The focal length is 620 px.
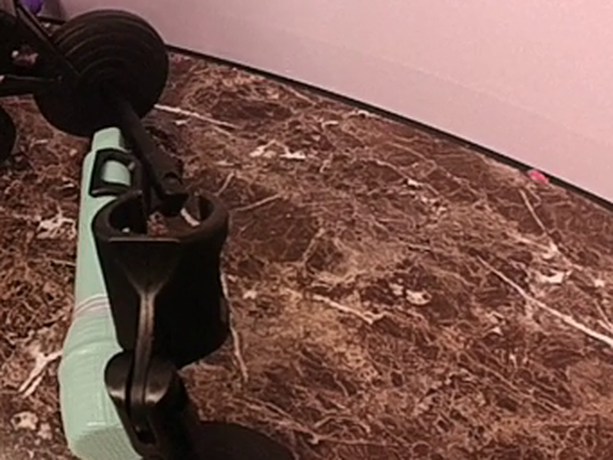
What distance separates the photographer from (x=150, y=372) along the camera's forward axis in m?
0.17

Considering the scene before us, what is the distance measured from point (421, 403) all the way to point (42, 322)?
0.24 m

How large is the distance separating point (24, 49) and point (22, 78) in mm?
26

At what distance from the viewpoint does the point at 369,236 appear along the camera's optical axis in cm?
43.3

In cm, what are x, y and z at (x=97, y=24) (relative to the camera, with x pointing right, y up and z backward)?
(-14.7, 15.4, -41.7)

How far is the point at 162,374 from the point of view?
167 millimetres

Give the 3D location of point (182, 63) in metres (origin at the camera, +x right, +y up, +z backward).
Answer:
(-0.117, 0.164, -0.581)

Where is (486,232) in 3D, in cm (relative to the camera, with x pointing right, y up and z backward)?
(13.3, 0.0, -44.4)

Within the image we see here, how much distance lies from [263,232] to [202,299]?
0.25 m

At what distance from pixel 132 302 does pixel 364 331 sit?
22.8cm

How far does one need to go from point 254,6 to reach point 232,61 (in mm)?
75

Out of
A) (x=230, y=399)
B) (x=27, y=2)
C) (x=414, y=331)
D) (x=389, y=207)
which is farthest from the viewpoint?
(x=27, y=2)

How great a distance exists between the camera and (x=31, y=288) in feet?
1.26

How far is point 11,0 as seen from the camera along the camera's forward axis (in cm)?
36.6

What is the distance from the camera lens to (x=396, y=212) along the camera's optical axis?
451mm

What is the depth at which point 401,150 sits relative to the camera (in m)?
0.50

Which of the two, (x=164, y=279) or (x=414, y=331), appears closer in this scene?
(x=164, y=279)

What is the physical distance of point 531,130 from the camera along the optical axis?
508mm

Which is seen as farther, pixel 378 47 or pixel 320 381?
pixel 378 47

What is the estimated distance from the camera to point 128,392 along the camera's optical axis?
0.17m

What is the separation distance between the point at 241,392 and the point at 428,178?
0.23 meters

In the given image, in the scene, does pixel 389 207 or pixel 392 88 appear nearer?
pixel 389 207

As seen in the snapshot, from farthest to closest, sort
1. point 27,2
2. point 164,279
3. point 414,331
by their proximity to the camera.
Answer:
point 27,2 > point 414,331 > point 164,279
